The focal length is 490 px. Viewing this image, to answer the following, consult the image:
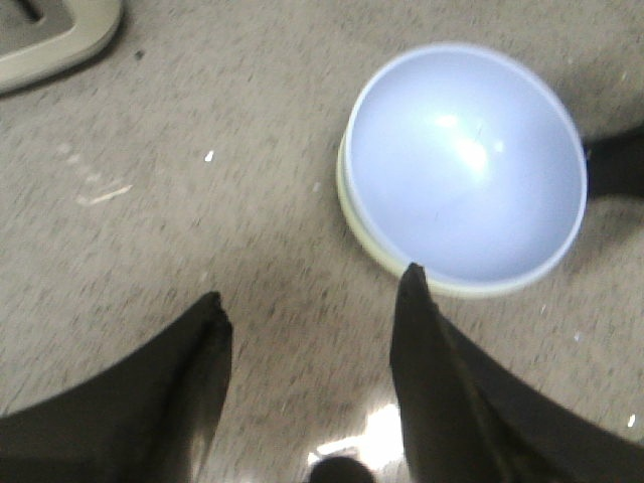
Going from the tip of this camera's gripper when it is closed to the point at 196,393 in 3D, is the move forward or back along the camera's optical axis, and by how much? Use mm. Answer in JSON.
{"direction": "back", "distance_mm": 30}

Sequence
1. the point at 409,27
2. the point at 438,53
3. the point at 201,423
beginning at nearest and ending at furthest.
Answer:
the point at 201,423 → the point at 438,53 → the point at 409,27

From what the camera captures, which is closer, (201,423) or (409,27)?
(201,423)

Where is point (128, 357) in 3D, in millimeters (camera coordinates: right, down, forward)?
(-31, 22, 80)

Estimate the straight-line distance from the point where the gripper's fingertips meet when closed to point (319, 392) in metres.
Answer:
0.175

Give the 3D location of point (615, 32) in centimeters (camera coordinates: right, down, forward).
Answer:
(21.8, -14.1, 37.3)

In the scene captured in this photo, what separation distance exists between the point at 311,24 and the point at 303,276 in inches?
7.16

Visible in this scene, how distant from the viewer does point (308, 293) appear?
11.67 inches

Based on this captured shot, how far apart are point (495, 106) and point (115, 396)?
28.0cm

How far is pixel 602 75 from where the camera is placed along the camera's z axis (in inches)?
14.19

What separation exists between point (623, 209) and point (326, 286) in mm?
203

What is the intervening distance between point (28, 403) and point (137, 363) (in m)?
0.240

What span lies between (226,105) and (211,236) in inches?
3.60

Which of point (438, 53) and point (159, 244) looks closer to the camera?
point (438, 53)

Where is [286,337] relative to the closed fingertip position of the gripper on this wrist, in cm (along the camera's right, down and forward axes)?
(-2.1, 3.4, 17.1)

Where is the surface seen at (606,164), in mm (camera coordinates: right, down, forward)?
(158, -32, 278)

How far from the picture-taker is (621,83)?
0.360 meters

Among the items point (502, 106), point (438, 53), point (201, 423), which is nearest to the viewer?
point (201, 423)

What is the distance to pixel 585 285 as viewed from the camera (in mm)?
312

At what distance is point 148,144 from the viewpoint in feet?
1.037

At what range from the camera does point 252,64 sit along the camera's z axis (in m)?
0.341

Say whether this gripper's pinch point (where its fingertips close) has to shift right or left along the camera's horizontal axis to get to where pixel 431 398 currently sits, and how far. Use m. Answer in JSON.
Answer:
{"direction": "right", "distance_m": 0.021}

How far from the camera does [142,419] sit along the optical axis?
62 millimetres

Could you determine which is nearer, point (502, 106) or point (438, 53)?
point (438, 53)

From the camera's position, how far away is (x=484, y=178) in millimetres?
324

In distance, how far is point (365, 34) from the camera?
35.7 centimetres

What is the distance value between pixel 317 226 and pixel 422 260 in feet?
0.223
